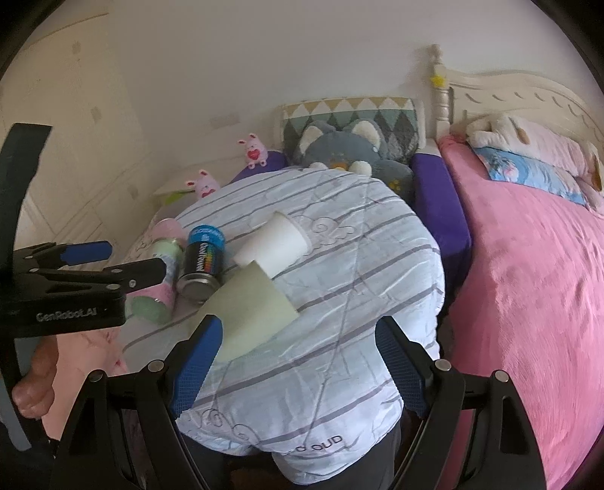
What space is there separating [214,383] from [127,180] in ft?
6.827

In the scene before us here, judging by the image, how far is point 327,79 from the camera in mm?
942

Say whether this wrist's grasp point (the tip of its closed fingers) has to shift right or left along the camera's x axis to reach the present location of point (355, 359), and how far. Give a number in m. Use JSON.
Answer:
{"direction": "right", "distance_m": 0.057}

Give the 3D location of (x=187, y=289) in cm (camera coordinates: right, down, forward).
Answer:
(-14.5, 4.1, 28.0)

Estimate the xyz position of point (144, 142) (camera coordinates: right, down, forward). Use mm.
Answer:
(-1401, -1067, 1595)

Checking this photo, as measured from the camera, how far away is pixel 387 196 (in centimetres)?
39.8

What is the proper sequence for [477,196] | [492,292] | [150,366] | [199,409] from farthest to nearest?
[477,196], [492,292], [199,409], [150,366]

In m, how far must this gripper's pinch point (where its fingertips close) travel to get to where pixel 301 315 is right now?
0.135

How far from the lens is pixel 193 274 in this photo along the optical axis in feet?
0.894

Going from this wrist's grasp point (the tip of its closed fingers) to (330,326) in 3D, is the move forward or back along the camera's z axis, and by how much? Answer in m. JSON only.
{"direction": "forward", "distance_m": 0.114}

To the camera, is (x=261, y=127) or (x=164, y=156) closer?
(x=261, y=127)

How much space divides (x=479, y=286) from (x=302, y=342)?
0.464 m

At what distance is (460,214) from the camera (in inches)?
20.59

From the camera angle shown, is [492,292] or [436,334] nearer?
[492,292]

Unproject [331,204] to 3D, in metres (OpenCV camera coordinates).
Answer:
(0.061, -0.099, 0.410)

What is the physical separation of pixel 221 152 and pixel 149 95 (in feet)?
2.944

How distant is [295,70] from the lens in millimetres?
952

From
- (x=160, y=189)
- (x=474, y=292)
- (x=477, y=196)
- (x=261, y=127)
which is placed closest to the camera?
(x=474, y=292)

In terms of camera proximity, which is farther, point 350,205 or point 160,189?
point 160,189

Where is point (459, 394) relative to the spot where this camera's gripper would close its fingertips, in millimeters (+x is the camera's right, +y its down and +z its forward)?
(52, 8, -76)

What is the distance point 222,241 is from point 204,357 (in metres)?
0.286

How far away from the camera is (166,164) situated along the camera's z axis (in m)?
1.795

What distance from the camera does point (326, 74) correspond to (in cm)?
91.9

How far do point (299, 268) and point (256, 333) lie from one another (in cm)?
11.9

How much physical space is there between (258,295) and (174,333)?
6.44 inches

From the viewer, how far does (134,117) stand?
4.629 feet

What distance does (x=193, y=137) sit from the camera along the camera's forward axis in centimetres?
149.8
